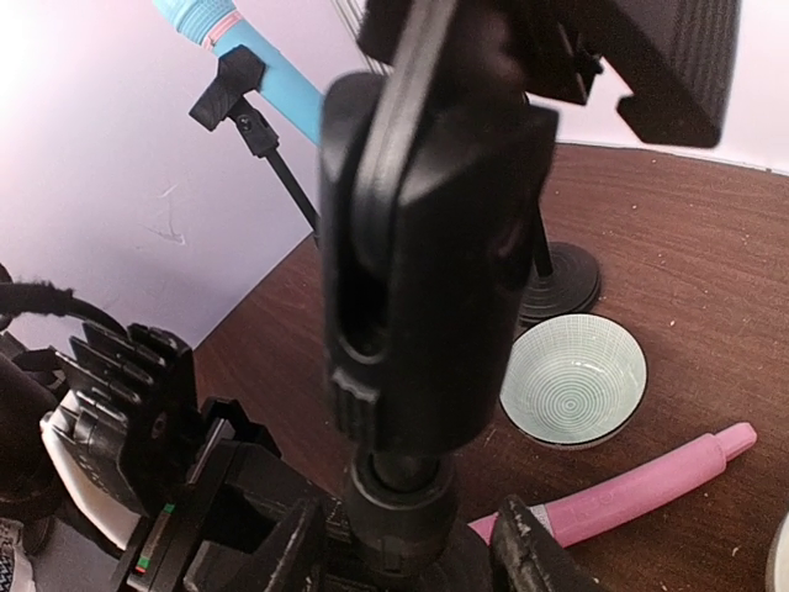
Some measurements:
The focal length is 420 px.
**From the camera's view, if a tape measure were pulled out from the pink microphone to reach the gripper, which way would it extend, left or right?
A) left
B) right**
A

**Suppose a fan blew on the pink microphone from the side that faces the centre of the picture. Which way would it get pushed, right or left?
A) left
B) right**
B

**With the camera held level facing south, which way from centre lies the white bowl @ (573, 387), east or west?
A) west
B) east**
A

